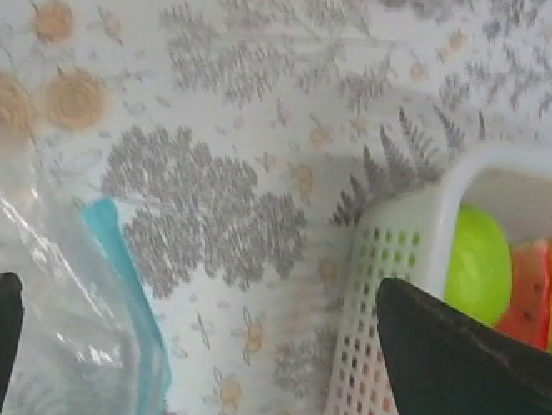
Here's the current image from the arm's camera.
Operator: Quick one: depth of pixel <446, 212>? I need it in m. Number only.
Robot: 0.302
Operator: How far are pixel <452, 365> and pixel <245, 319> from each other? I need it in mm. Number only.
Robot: 271
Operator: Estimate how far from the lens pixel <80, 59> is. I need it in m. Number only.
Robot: 0.313
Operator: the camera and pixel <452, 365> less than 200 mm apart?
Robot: Yes
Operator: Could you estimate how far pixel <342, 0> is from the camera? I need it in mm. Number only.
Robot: 396
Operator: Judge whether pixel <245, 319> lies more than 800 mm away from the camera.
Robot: No
